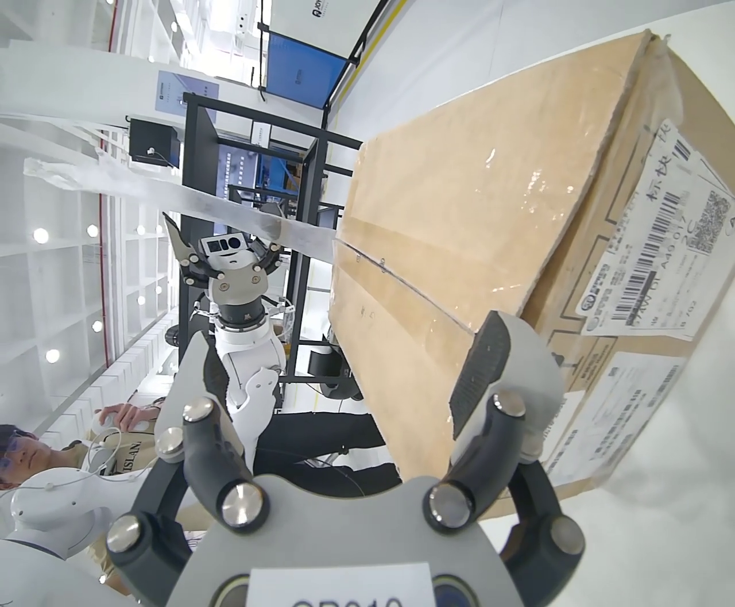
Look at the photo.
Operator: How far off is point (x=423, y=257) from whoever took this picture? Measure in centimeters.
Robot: approx. 16.4 cm
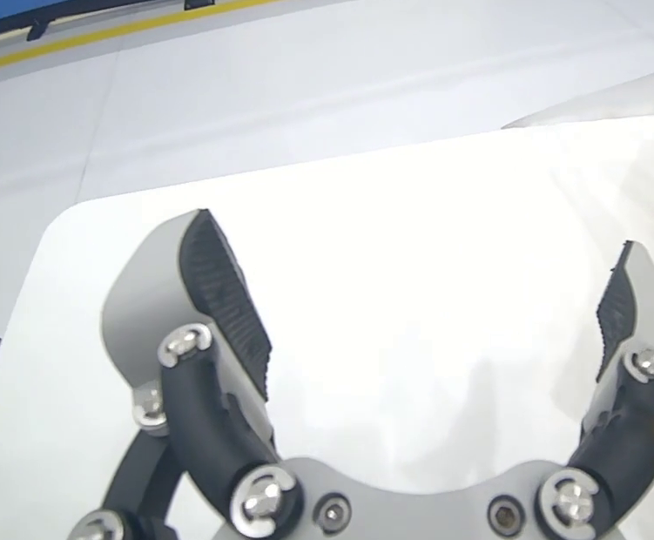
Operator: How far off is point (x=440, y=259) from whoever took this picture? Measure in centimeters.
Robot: approx. 28.2 cm
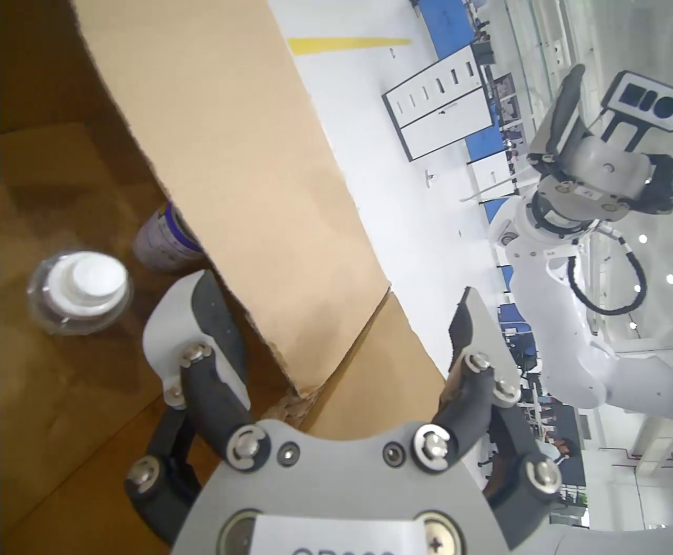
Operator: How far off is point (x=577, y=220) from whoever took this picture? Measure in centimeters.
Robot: approx. 22.8 cm
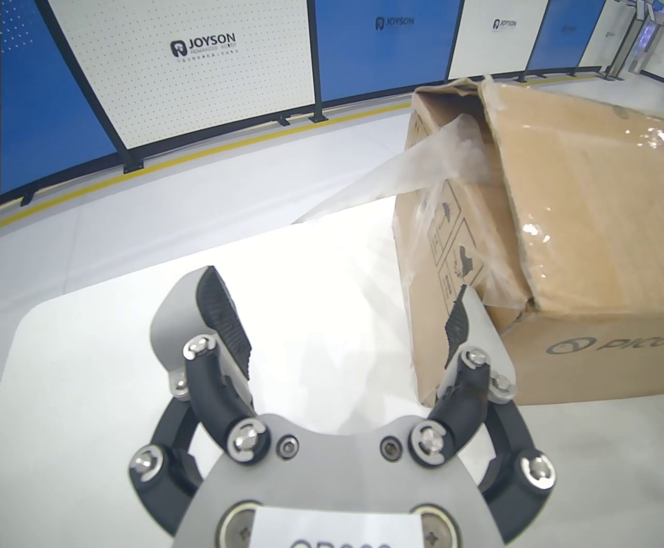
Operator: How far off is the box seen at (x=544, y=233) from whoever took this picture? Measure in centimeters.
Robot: approx. 9.8 cm
